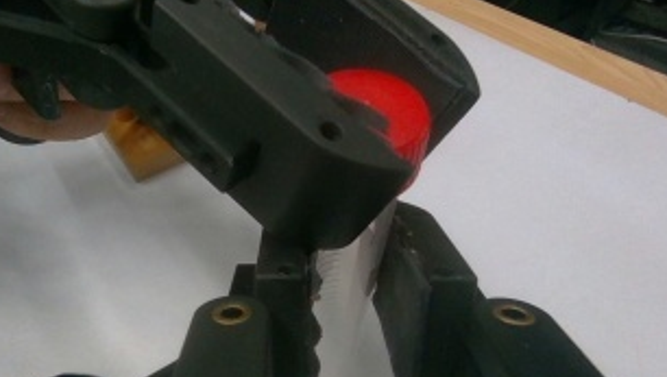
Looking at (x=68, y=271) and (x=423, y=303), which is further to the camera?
(x=68, y=271)

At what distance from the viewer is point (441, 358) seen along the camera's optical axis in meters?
0.077

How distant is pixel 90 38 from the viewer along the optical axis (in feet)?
0.296

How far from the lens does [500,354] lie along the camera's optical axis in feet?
0.204

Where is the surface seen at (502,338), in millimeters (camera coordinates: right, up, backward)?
(23, -21, -65)

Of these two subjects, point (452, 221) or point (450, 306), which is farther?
point (452, 221)

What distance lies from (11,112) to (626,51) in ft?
6.355

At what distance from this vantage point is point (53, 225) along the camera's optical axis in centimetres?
26.4

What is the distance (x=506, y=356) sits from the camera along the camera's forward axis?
0.062 meters

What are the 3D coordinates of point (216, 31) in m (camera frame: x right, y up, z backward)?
(-0.020, 0.027, -0.081)

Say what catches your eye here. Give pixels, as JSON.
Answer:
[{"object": "cap", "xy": [397, 107]}]

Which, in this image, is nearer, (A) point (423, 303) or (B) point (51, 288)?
(A) point (423, 303)

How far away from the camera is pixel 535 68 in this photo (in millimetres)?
400

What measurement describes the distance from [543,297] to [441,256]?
189 mm

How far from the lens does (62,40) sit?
9.1cm

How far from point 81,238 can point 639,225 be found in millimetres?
317

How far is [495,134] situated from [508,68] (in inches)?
3.55

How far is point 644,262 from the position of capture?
261 millimetres
